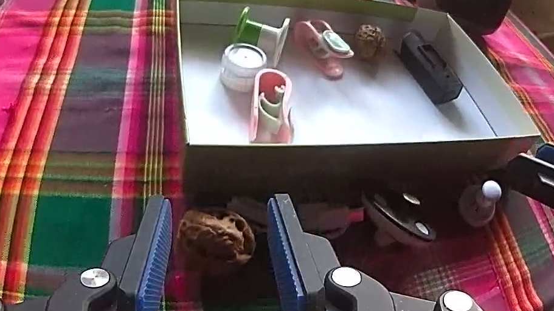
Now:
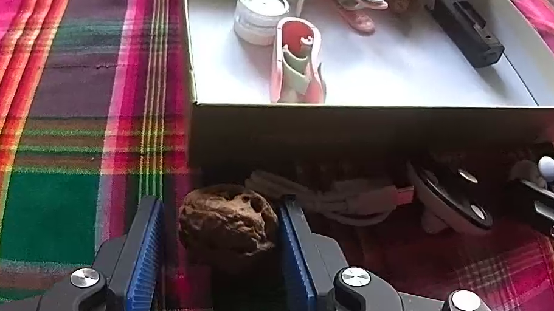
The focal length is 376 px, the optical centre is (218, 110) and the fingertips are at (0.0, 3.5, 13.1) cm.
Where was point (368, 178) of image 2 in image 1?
[328, 202]
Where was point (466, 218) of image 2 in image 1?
[411, 234]
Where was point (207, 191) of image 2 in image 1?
[201, 211]
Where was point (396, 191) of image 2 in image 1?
[349, 211]
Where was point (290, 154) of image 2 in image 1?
[264, 183]
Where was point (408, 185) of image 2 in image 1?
[359, 207]
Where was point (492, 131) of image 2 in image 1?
[448, 160]
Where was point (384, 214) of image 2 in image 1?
[341, 230]
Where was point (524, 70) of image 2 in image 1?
[484, 103]
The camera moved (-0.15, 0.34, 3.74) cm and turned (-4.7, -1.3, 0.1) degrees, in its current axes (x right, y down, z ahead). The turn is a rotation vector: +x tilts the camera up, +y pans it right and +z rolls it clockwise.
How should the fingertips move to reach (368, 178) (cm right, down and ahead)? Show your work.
Match in image 1: (328, 202)
Lens distortion: too large to triangulate
Depth by eye: about 13.6 cm
Right of the camera: about 5.9 cm
Down from the camera: about 2.7 cm
From the fingertips = (right, down, depth) - fingertips = (5.9, 2.7, 13.6) - (0.0, 3.5, 13.1) = (5.9, -0.8, 0.5) cm
Between the fingers? no
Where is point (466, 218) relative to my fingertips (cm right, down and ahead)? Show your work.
Match in image 1: (411, 234)
Lens distortion: too large to triangulate
Depth by eye: about 11.1 cm
Right of the camera: about 9.0 cm
Down from the camera: about 3.9 cm
From the fingertips = (right, down, depth) - fingertips = (9.0, 3.9, 11.1) - (0.0, 3.5, 13.1) = (9.0, 0.4, -2.0) cm
Between the fingers? no
